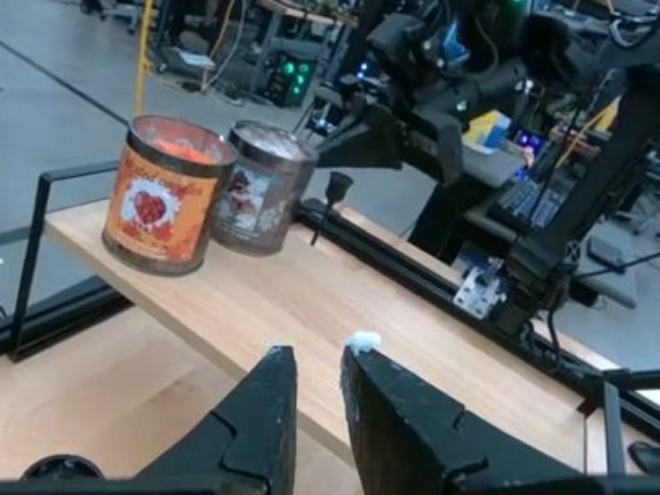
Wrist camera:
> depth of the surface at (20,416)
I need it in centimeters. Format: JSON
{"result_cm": 37.7}
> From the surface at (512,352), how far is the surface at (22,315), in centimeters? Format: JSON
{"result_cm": 67.0}
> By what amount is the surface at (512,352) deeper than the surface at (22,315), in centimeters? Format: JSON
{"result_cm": 40.5}
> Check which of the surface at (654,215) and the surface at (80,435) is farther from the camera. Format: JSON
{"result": "surface at (654,215)"}
